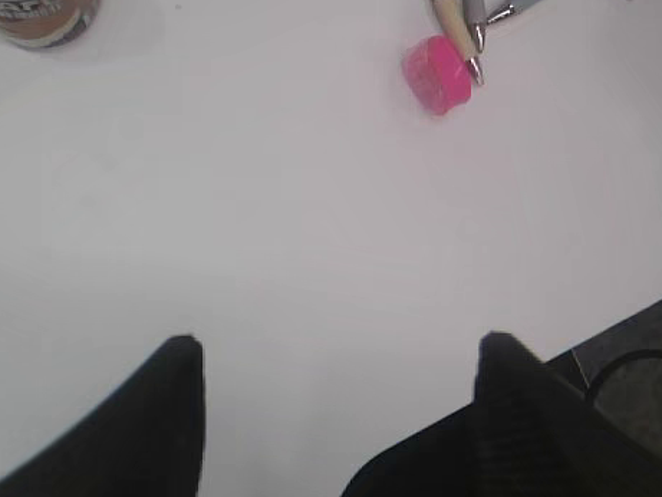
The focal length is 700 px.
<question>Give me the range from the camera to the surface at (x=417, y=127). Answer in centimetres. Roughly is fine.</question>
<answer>39 centimetres</answer>
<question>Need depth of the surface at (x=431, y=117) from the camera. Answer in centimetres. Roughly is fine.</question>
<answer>39 centimetres</answer>
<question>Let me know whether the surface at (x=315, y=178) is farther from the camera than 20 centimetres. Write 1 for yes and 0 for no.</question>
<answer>1</answer>
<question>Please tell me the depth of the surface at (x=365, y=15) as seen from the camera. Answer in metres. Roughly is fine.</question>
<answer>0.38 metres</answer>
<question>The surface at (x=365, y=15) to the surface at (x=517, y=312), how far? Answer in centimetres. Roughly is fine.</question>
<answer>18 centimetres</answer>
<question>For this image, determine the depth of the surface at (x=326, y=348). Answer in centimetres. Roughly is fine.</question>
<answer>37 centimetres</answer>
